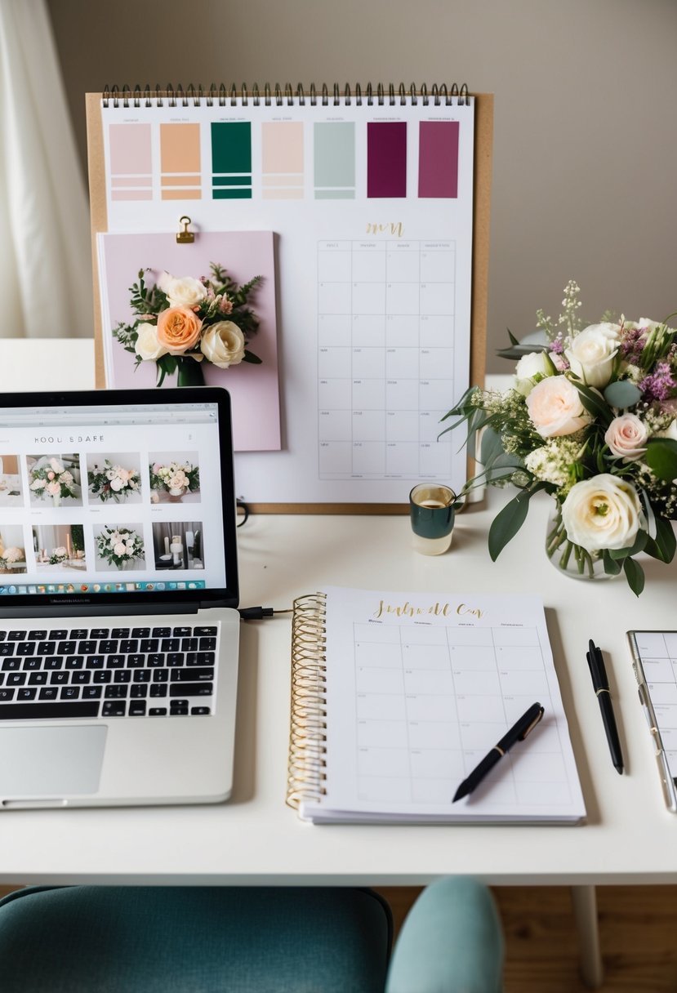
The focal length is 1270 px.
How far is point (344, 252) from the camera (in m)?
1.28
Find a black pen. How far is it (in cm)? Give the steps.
Pixel: (604, 703)
Endpoints: (590, 642), (621, 773)
Span in pixels = sqrt((621 - 590)**2 + (773 - 642)**2) = 135 px
Actual span ~ 11.8 cm
Depth = focal length * actual span / span in pixels = 1270 * 11.8 / 135 = 111.0 cm
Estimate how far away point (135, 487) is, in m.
1.16
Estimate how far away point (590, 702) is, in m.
1.11
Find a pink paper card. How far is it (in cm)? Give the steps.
Pixel: (196, 265)
Endpoints: (134, 235), (279, 448)
Span in pixels = sqrt((279 - 134)**2 + (448 - 235)**2) = 258 px
Actual span ~ 26.2 cm
Depth = focal length * actual span / span in pixels = 1270 * 26.2 / 258 = 129.0 cm
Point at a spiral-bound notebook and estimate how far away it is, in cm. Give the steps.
Pixel: (328, 272)
Endpoints: (192, 87), (456, 487)
Span in pixels = sqrt((456 - 192)**2 + (487 - 87)**2) = 479 px
Actual span ~ 48.3 cm
Depth = focal length * actual span / span in pixels = 1270 * 48.3 / 479 = 128.1 cm
